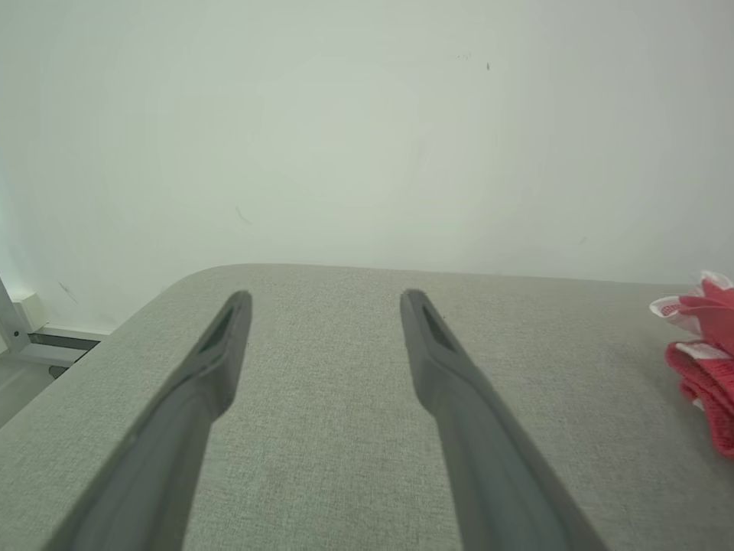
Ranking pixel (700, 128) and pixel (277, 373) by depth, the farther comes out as pixel (700, 128).
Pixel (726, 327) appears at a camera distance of 256 millimetres.
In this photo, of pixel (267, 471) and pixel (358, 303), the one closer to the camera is pixel (267, 471).
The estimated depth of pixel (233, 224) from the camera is 676 millimetres.
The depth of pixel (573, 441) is 251 millimetres.
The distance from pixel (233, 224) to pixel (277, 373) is 449 millimetres.
